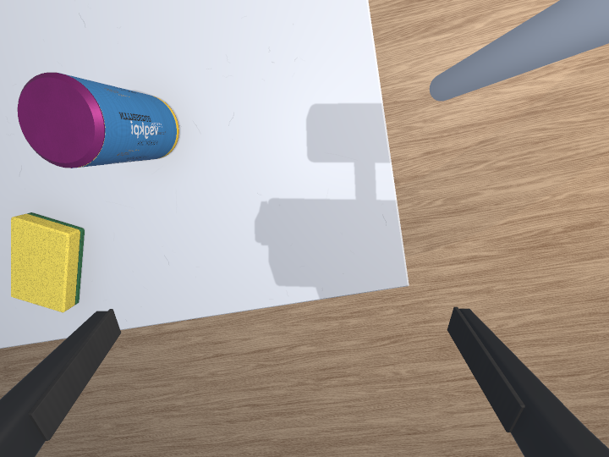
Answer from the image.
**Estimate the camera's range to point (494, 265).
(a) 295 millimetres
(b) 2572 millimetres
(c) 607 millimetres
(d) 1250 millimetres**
(d) 1250 millimetres

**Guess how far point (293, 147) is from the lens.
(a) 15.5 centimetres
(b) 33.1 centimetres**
(b) 33.1 centimetres

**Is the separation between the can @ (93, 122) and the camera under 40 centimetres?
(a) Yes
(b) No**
(a) Yes

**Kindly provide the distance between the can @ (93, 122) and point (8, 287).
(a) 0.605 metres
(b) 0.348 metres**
(b) 0.348 metres

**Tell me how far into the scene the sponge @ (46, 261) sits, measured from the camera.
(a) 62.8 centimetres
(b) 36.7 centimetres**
(b) 36.7 centimetres

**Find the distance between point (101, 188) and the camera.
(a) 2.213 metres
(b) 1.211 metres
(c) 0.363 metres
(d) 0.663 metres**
(c) 0.363 metres

